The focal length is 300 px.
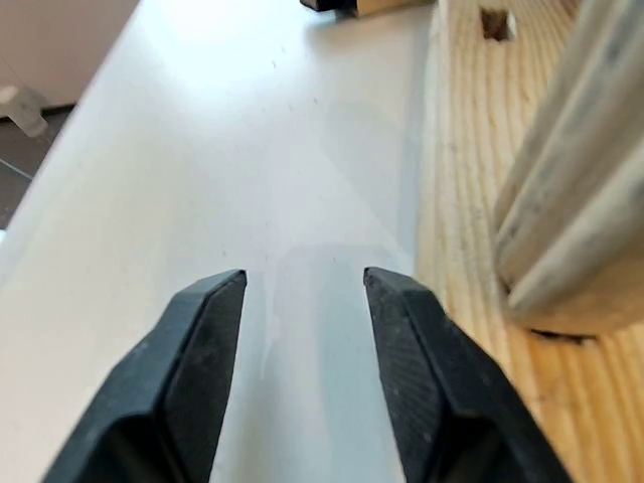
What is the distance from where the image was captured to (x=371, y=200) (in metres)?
0.139

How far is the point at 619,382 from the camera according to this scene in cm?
7.9

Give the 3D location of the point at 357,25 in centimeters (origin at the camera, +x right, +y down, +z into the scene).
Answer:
(2.9, -16.8, 22.0)

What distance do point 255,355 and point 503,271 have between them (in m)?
0.089

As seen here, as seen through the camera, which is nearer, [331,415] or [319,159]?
[331,415]

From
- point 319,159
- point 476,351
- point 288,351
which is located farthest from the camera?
point 319,159

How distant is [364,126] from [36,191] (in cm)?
19.5

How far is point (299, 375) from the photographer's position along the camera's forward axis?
0.108m

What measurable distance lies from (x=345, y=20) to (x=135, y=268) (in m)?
0.225

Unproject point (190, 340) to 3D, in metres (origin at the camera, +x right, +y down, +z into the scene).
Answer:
(-0.026, 0.017, 0.063)

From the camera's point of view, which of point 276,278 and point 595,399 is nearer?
point 595,399

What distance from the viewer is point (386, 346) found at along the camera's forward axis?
0.256ft

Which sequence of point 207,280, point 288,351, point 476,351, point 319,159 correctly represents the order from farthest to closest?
point 319,159
point 288,351
point 207,280
point 476,351

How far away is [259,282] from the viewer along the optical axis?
0.129 m

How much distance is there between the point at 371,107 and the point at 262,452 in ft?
0.561

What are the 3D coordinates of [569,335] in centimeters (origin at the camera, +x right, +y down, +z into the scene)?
(7.0, 2.1, 8.5)

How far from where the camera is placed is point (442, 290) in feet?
0.320

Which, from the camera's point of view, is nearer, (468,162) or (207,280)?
(207,280)

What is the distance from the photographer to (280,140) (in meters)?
0.171

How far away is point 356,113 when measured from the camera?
171 millimetres

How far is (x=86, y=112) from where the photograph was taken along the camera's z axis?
8.42 inches

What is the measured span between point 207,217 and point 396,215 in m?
0.090

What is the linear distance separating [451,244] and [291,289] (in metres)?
0.063
